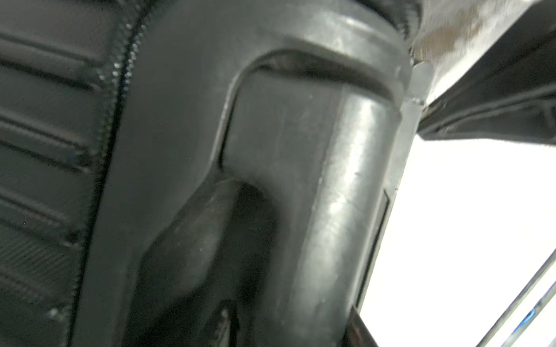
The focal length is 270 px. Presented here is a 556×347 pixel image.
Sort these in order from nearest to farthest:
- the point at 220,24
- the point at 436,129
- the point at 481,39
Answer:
1. the point at 220,24
2. the point at 436,129
3. the point at 481,39

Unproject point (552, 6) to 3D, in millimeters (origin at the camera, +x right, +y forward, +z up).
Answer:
(112, 104, 64)

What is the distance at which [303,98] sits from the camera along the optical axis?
61mm

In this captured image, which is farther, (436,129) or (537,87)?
(436,129)

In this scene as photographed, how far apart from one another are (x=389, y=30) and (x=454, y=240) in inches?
10.45

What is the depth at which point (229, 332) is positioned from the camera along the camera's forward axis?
8.0cm

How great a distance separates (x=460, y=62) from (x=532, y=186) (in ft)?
0.42

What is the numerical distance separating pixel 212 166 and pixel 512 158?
300mm

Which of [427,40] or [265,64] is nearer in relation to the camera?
[265,64]

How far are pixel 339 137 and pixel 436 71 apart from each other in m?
0.25

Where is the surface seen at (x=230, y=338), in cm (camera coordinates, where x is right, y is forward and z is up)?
(-1.4, 8.0, -4.6)

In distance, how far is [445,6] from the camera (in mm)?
250

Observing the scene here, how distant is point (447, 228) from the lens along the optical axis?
0.26 meters

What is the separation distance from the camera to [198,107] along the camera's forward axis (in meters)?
0.07

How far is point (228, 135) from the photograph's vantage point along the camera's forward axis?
68 mm

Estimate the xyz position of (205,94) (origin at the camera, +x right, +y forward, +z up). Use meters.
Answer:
(-0.017, 0.064, 0.018)

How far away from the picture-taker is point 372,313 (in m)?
0.28

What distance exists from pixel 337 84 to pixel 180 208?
0.162 ft

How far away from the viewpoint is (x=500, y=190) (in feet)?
0.82

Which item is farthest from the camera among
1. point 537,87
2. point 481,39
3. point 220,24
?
point 481,39

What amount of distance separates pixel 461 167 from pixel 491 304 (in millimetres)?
129

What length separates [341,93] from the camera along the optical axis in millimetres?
59

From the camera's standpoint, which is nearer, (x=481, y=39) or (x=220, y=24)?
(x=220, y=24)
